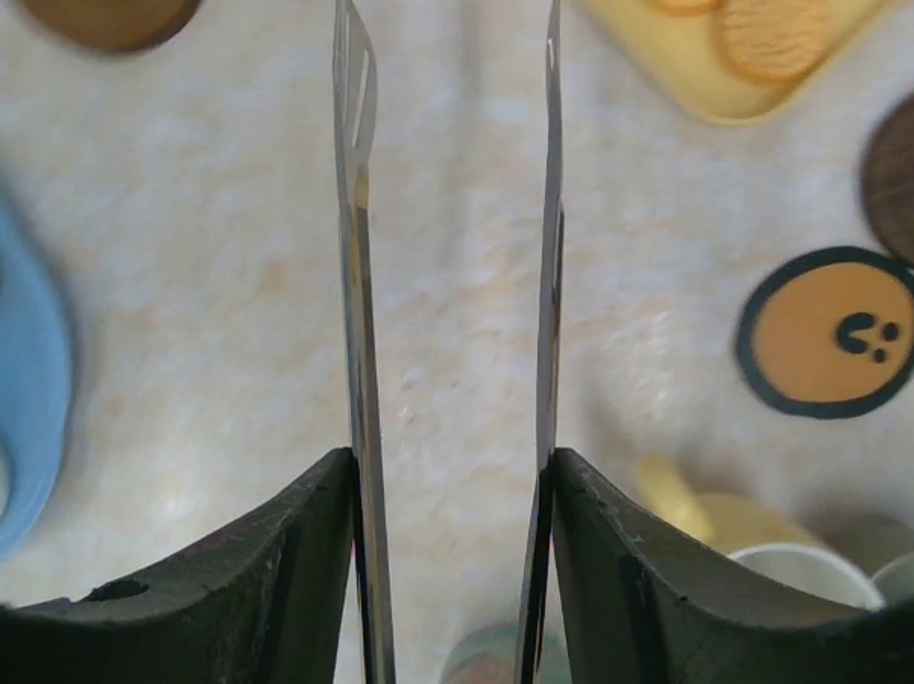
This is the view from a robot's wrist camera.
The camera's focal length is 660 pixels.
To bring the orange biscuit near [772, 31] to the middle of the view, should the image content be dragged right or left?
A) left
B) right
A
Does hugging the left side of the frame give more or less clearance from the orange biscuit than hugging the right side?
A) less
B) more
B
